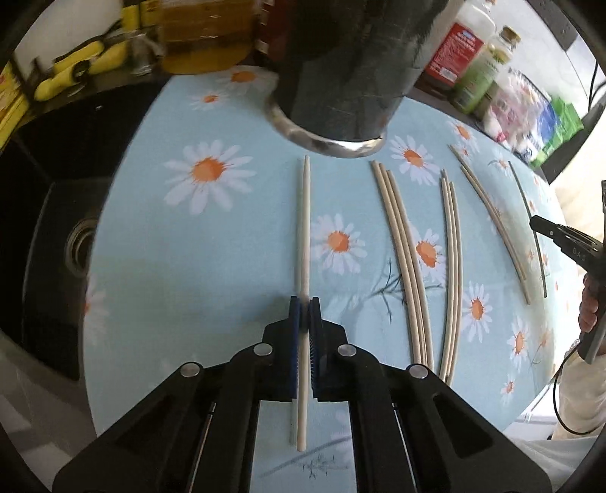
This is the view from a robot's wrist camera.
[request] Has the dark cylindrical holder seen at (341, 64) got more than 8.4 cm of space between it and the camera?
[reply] Yes
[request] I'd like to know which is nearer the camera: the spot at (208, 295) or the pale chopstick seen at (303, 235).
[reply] The spot at (208, 295)
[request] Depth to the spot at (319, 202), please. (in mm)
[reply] Approximately 157 mm
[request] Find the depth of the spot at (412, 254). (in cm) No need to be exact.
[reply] Approximately 16 cm
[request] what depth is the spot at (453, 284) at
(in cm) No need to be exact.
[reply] Approximately 16 cm
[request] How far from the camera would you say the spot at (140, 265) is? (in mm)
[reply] Approximately 117 mm
